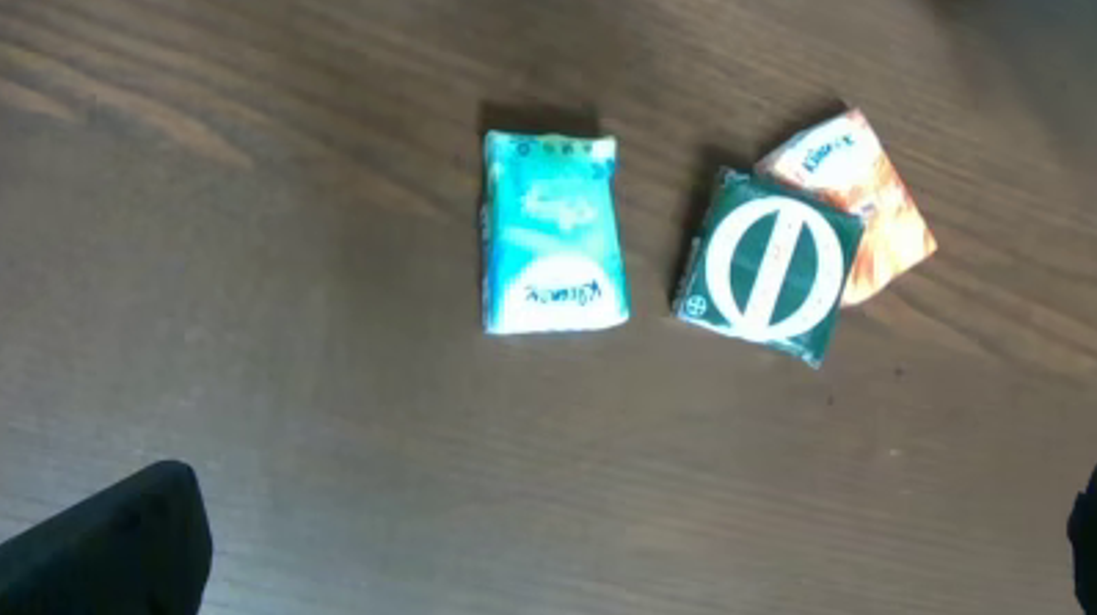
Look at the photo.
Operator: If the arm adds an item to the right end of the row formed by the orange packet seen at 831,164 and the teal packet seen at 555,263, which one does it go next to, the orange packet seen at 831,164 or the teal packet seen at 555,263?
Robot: the orange packet
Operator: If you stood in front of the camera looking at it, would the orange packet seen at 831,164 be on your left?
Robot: yes
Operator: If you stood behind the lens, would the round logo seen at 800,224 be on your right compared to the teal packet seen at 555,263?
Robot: yes
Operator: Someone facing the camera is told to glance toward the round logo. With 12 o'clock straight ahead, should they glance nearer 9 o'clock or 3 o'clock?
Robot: 9 o'clock
